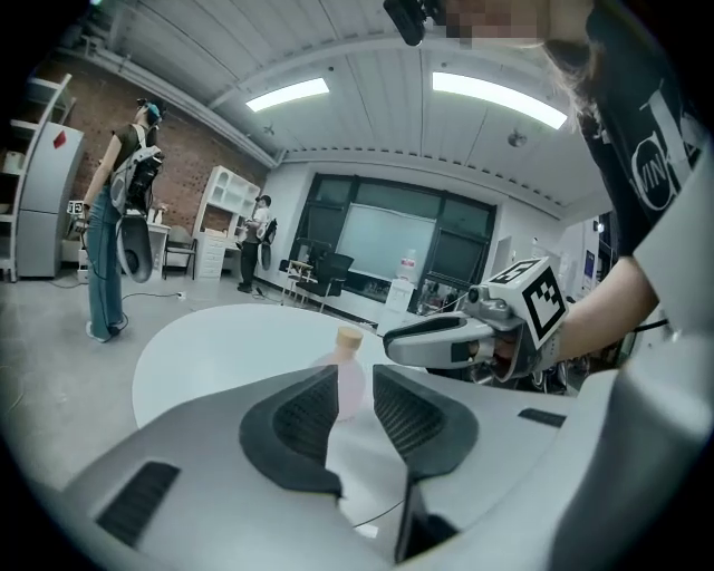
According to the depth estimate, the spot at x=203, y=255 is 201 centimeters from the camera.
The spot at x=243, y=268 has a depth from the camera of 243 centimeters.
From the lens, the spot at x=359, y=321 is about 274 centimeters away.
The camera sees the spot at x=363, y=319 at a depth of 274 centimeters.
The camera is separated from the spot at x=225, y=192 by 230 centimeters.
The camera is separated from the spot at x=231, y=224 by 275 centimeters.
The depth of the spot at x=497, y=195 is 204 centimeters.
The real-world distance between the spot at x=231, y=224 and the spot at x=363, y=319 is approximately 311 centimeters.
